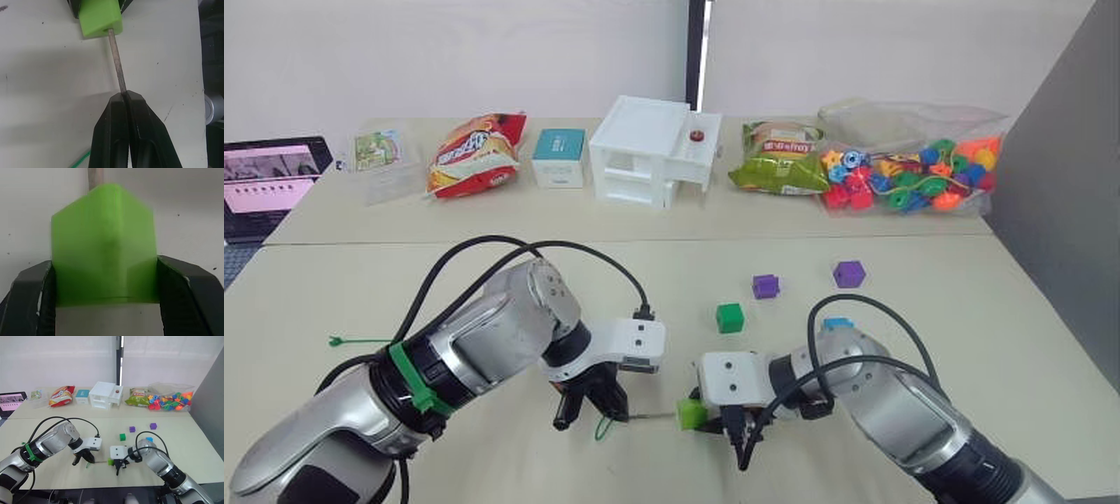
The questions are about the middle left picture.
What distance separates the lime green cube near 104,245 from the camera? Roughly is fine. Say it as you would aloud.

three inches

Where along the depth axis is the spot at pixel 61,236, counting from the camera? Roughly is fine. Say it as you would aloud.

four inches

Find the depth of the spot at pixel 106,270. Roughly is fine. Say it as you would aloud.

three inches

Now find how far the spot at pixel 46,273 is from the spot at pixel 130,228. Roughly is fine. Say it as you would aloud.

one inch

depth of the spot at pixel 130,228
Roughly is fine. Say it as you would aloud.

three inches

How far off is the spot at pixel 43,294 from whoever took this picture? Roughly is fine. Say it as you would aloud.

three inches

